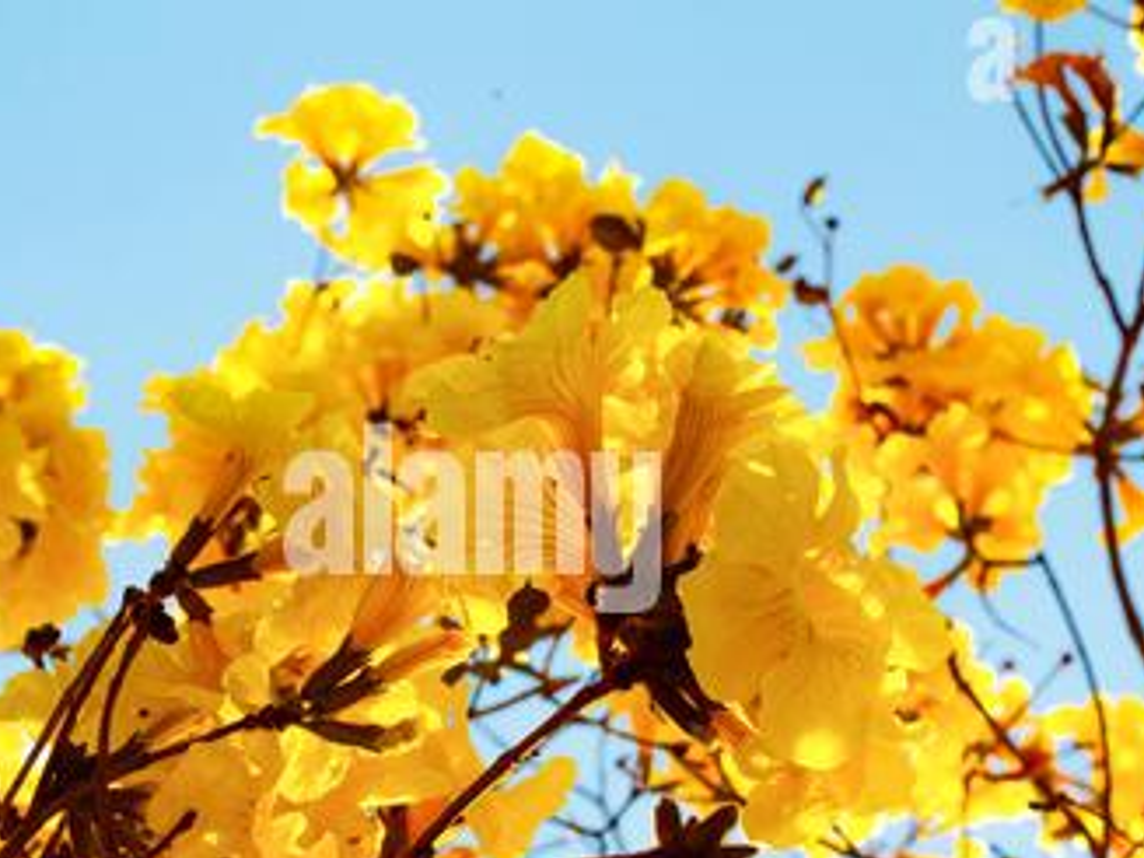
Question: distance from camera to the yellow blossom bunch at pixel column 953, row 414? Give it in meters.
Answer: 1.25 m.

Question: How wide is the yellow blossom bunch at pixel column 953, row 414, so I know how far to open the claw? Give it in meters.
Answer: 0.14 m.

